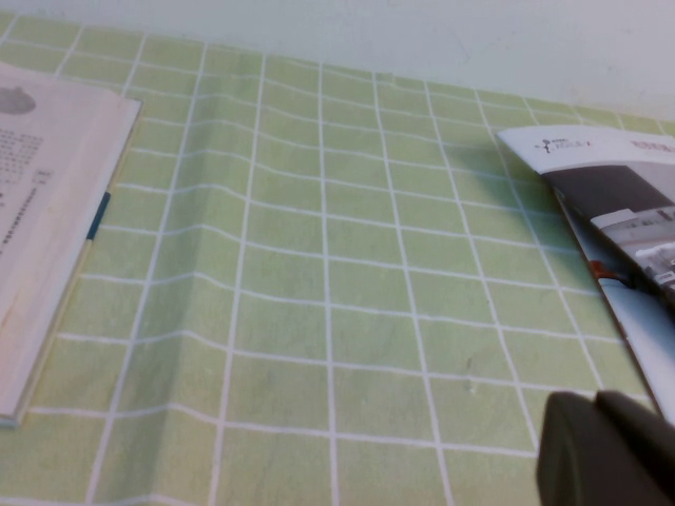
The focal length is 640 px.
**Question:** How far off is the point at x=451, y=88 from whoever took this picture? Use a full sentence.
**Answer:** The image puts the point at x=451, y=88 at a depth of 59.6 cm.

**Question:** How far into the scene is the printed brochure at pixel x=623, y=220, counting from the camera? Use a full sentence.
**Answer:** In this image, the depth of the printed brochure at pixel x=623, y=220 is roughly 42.9 cm.

**Question:** distance from camera to the point at x=412, y=349? Use a full sentence.
**Answer:** The estimated depth of the point at x=412, y=349 from the camera is 35.0 cm.

**Question:** Say which is more distant from the camera: the point at x=142, y=118 or the point at x=134, y=320. Use a full sentence.
**Answer:** Ranking the point at x=142, y=118 and the point at x=134, y=320 by depth, the farther comes out as the point at x=142, y=118.

**Question:** Distance of the point at x=642, y=345 from the lens? Use a full sentence.
**Answer:** The range from the camera to the point at x=642, y=345 is 38.4 cm.

**Question:** Farther one, the point at x=333, y=402 or the point at x=488, y=129? Use a full sentence.
**Answer:** Between the point at x=333, y=402 and the point at x=488, y=129, the more distant from the lens is the point at x=488, y=129.

**Question:** What's the length of the vector from the printed brochure at pixel x=623, y=220 to the point at x=451, y=88? Use a full sentence.
**Answer:** From the printed brochure at pixel x=623, y=220 to the point at x=451, y=88 it is 23.1 cm.

